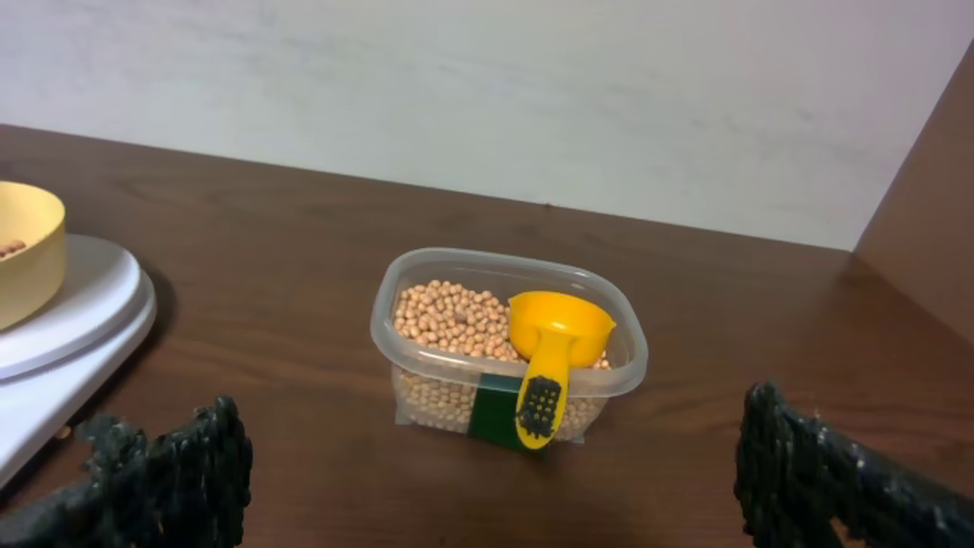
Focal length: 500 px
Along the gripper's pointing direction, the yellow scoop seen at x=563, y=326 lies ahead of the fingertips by 19 centimetres.
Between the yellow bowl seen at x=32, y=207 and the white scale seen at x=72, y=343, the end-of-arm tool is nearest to the white scale.
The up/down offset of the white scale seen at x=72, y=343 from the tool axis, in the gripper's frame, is 8 centimetres down.
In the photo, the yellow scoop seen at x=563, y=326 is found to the right of the gripper.
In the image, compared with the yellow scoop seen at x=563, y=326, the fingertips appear lower.
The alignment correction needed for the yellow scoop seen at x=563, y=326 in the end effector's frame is 5 centimetres to the right and 8 centimetres down.
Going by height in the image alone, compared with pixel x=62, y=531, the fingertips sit higher.
